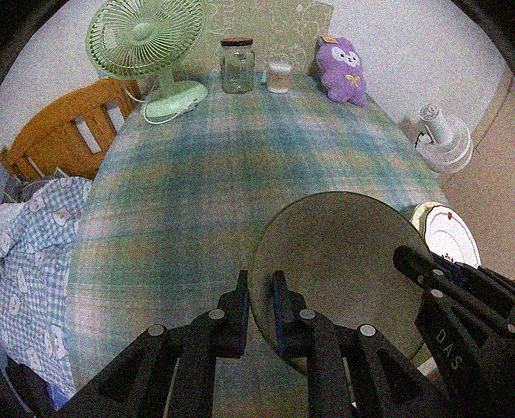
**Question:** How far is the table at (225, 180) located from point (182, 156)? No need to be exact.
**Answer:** Between the table at (225, 180) and point (182, 156), the distance is 9 cm.

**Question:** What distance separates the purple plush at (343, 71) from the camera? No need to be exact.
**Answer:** Relative to the camera, the purple plush at (343, 71) sits at a depth of 35 cm.

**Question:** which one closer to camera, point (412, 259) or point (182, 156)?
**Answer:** In the comparison between point (412, 259) and point (182, 156), the closer to the camera is point (412, 259).

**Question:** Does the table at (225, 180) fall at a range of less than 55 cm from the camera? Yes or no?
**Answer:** yes

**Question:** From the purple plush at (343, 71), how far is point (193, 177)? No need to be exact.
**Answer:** The estimated distance from point (193, 177) to the purple plush at (343, 71) is 45 cm.

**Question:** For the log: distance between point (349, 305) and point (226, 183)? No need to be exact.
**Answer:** Point (226, 183) lies at a distance from point (349, 305) of about 21 cm.

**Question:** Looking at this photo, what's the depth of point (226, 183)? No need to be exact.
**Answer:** The scene depth at point (226, 183) is 26 cm.

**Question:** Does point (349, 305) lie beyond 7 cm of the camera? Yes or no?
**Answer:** yes

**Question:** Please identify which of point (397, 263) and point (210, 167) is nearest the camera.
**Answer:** In this photo, of point (397, 263) and point (210, 167), the one closer to the camera is point (397, 263).

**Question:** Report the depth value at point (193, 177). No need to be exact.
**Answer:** Point (193, 177) lies at roughly 26 cm from the camera.

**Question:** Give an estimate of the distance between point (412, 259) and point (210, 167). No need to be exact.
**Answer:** Point (412, 259) and point (210, 167) are 27 cm apart.

